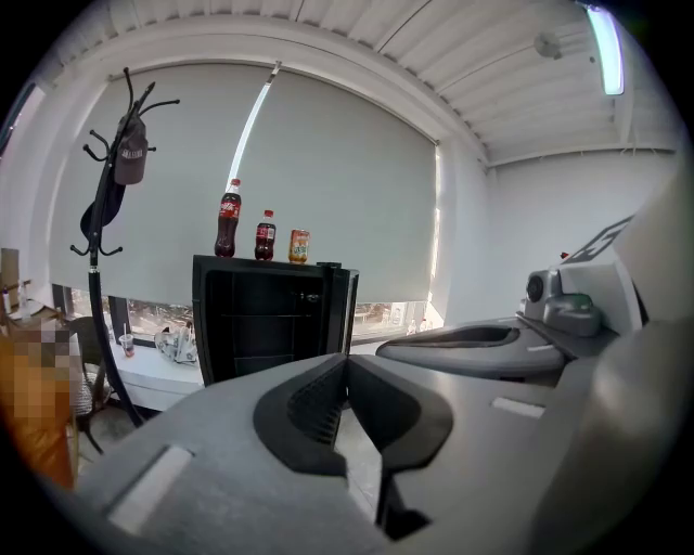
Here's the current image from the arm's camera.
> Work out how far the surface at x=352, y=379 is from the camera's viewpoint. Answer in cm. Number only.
9.5
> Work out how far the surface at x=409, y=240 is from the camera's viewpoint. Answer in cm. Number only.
136.2
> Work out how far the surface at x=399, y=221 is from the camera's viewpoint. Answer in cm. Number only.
129.5
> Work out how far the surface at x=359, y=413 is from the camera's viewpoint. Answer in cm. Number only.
8.7
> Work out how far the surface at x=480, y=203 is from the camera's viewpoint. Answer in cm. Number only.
162.2
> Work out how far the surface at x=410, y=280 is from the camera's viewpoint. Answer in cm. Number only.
141.9
